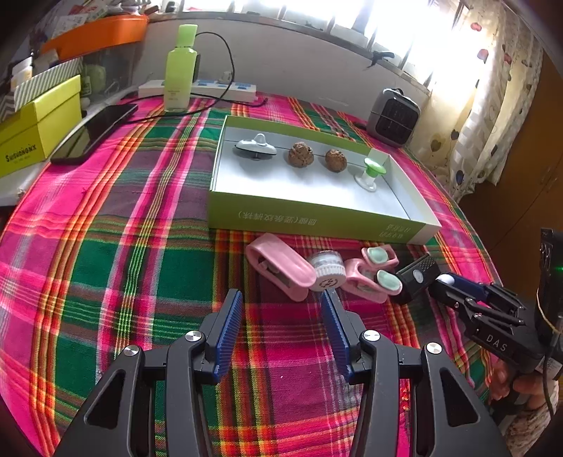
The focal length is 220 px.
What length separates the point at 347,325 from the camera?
8.5cm

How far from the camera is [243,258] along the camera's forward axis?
0.492 feet

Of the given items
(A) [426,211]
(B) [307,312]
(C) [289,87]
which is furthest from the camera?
(C) [289,87]

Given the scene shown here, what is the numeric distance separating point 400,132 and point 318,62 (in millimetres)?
312

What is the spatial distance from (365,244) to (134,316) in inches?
7.63

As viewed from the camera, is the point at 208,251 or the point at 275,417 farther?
the point at 208,251

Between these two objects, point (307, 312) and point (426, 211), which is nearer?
point (307, 312)

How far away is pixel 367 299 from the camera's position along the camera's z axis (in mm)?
154

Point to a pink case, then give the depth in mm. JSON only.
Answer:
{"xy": [278, 267], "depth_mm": 127}

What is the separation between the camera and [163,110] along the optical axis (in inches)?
10.98

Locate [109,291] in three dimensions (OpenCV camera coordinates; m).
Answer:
(-0.112, 0.035, 0.106)

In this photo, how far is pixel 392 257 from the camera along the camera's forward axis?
16.7 centimetres

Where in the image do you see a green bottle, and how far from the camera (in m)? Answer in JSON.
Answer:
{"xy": [179, 70], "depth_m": 0.226}

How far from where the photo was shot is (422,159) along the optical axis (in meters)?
0.641

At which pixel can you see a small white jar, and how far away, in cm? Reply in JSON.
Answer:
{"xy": [328, 270], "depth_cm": 13.2}

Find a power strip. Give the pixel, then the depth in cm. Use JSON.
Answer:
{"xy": [196, 90], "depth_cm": 32.7}

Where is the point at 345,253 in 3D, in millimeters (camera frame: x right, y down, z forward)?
(54, 13, 179)

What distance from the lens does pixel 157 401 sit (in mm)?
78

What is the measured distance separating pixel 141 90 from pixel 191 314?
0.458 m

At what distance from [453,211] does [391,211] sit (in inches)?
9.11

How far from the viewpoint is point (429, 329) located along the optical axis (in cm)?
15.1

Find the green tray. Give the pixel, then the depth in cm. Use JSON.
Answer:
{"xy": [317, 216], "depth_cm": 15.8}

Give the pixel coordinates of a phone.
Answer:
(93, 131)
